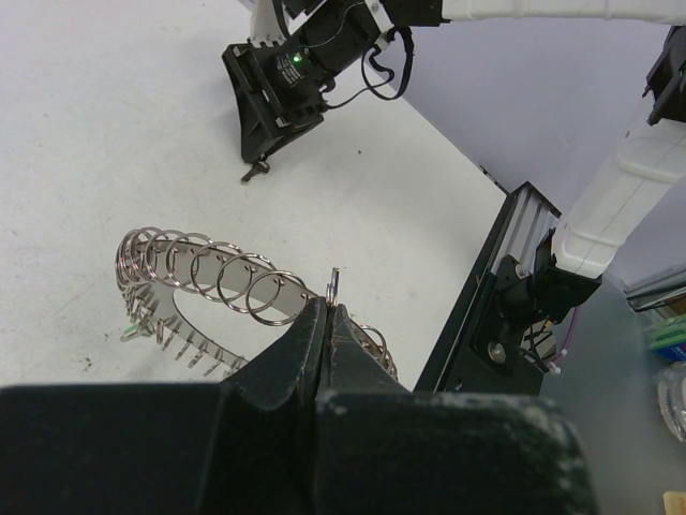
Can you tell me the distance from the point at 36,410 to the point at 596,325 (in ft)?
2.69

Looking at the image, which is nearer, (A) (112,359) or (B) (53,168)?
(A) (112,359)

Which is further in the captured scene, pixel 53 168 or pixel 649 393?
pixel 649 393

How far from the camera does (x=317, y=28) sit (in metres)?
0.37

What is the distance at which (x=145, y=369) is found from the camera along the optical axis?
363mm

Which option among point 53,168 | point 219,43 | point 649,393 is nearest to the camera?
point 53,168

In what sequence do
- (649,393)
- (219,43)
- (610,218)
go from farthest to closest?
(649,393), (219,43), (610,218)

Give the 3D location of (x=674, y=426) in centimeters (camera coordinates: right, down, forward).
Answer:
(51.6, 25.3, 64.4)

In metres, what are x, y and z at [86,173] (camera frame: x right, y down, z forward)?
(-0.254, -0.089, 0.416)

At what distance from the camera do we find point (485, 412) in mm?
32

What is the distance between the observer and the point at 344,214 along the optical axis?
1.820 ft

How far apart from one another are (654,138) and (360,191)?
1.091ft

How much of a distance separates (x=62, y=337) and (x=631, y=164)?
1.722 feet

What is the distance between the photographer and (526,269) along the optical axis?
670 millimetres

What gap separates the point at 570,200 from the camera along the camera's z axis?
0.78m

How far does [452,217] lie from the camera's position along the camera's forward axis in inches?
25.99

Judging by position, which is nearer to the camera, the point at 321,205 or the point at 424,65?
the point at 321,205

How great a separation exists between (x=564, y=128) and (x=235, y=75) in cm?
55.6

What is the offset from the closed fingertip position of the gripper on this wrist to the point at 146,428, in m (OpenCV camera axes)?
(-0.010, -0.005, -0.118)

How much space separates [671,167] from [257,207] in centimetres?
41.4

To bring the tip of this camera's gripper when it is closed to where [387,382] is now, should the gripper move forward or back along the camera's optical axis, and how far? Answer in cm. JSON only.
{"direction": "back", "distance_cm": 7.0}

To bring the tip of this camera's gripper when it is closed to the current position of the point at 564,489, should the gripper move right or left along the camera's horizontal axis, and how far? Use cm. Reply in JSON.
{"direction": "right", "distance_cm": 2.1}

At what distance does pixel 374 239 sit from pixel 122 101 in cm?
34.1

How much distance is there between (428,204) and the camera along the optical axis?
2.120 ft

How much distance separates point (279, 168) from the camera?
536mm

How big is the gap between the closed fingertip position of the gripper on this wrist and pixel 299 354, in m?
0.06

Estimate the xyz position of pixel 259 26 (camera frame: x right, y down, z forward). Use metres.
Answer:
(-0.079, -0.230, 0.408)
